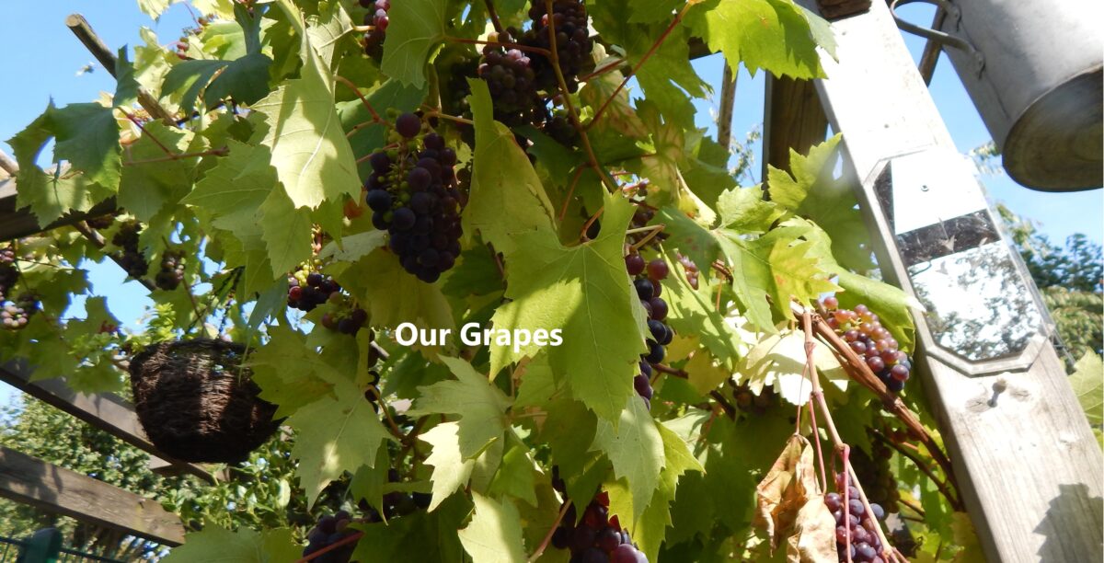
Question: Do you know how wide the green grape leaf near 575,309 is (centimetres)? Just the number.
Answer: 14.3

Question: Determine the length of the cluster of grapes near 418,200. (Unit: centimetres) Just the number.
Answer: 14.1

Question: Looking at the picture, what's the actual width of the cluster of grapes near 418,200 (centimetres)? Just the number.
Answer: 7.8

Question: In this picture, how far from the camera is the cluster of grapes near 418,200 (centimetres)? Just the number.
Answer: 90.9

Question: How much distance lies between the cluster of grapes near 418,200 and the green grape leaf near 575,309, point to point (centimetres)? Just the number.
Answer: 16.3

